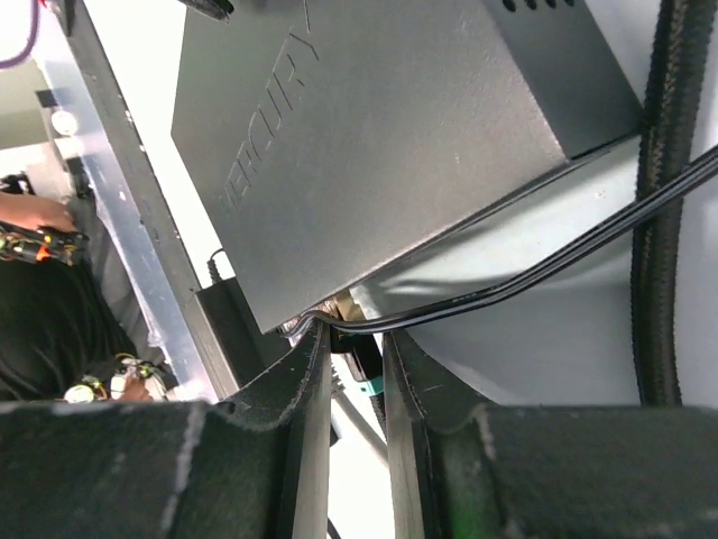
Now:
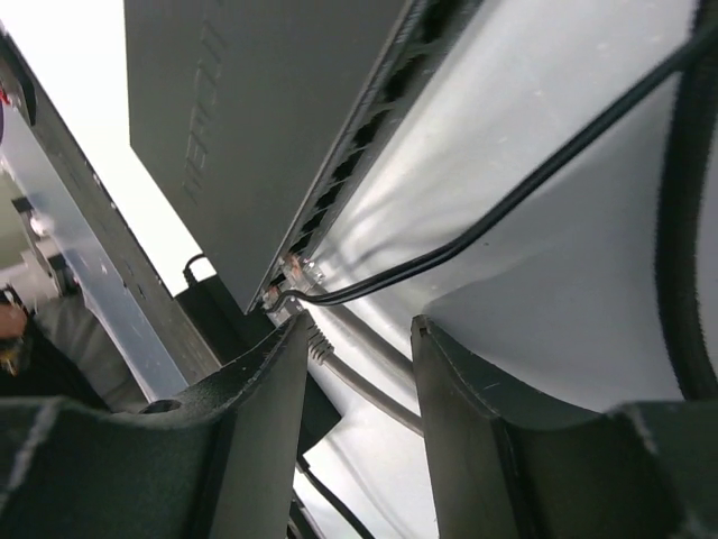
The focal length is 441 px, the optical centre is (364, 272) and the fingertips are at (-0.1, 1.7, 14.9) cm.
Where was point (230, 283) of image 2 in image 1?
[251, 300]
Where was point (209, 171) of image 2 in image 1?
[249, 203]
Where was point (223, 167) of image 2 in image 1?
[266, 214]
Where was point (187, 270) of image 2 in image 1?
[211, 261]
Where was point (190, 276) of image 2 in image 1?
[213, 269]
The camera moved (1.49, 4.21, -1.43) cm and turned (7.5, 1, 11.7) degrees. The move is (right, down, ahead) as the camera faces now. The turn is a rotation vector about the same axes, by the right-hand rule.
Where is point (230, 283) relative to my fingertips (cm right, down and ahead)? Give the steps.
Same point in image 1: (251, 300)
Lens distortion: small
With the camera's turn undone = (251, 300) rotated by (-7.5, -1, -11.7) degrees = (255, 383)
Shift in y = 383 − 283 = 100 px
Pixels from centre = 383 − 272 = 111 px
Depth = (focal length × move down − pixels from centre × move ahead) ÷ shift = (441 × 4.21 − 111 × (-1.43)) ÷ 100 = (1856.61 − (-158.73)) ÷ 100 = 2015.34 ÷ 100 = 20.2 cm
Right of the camera = (x − centre x) × depth ÷ focal length = (230 − 364) × 20.2 ÷ 441 = -6.1 cm
Down from the camera = (y − centre y) × depth ÷ focal length = (283 − 272) × 20.2 ÷ 441 = 0.5 cm
Offset = (right, down, depth) − fingertips = (-6.1, 0.5, 20.2) − (-0.1, 1.7, 14.9) = (-6.0, -1.2, 5.3) cm
Would closing now pinch that exact spot? no
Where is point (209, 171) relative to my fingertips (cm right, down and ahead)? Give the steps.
Same point in image 1: (249, 203)
Lens distortion: small
With the camera's turn undone = (249, 203) rotated by (-7.5, -1, -11.7) degrees = (236, 286)
Shift in y = 286 − 171 = 115 px
Pixels from centre = 286 − 272 = 14 px
Depth = (focal length × move down − pixels from centre × move ahead) ÷ shift = (441 × 4.21 − 14 × (-1.43)) ÷ 115 = (1856.61 − (-20.02)) ÷ 115 = 1876.63 ÷ 115 = 16.3 cm
Right of the camera = (x − centre x) × depth ÷ focal length = (209 − 364) × 16.3 ÷ 441 = -5.7 cm
Down from the camera = (y − centre y) × depth ÷ focal length = (171 − 272) × 16.3 ÷ 441 = -3.7 cm
Offset = (right, down, depth) − fingertips = (-5.7, -3.7, 16.3) − (-0.1, 1.7, 14.9) = (-5.6, -5.4, 1.4) cm
Would closing now pinch that exact spot? no
